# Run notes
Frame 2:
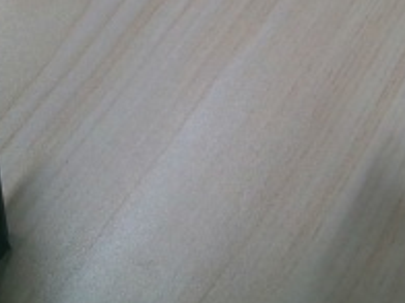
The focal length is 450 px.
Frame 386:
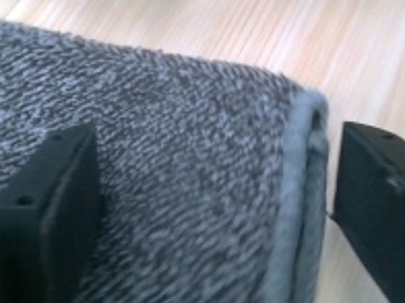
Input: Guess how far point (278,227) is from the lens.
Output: Around 3.9 inches
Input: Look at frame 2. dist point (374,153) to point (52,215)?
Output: Around 3.1 inches
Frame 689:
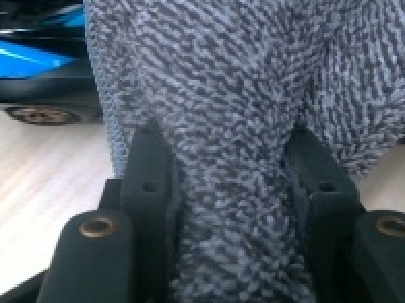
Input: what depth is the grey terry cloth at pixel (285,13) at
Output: Around 3.5 inches
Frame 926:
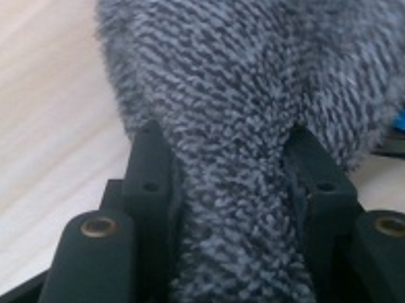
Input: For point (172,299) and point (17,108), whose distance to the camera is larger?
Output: Point (17,108)
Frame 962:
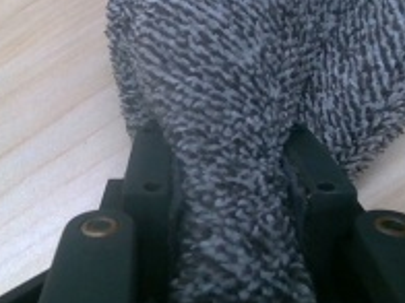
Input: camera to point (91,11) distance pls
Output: Around 6.4 inches
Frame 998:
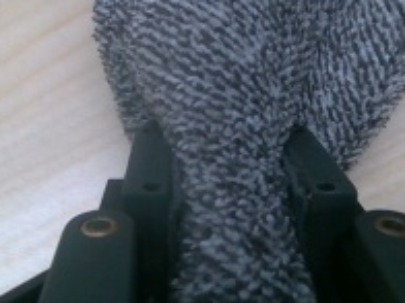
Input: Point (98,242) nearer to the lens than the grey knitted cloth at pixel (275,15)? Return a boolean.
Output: True
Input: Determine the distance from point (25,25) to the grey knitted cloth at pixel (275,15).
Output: Around 4.0 inches
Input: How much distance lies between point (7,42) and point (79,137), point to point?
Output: Around 1.8 inches
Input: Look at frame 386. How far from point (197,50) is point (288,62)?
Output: Around 1.2 inches
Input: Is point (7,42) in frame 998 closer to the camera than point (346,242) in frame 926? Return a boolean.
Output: False
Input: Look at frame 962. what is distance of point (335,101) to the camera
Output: Around 3.7 inches
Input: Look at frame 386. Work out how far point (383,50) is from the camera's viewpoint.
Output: Around 5.9 inches
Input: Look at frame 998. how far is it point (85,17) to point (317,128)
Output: Around 3.8 inches
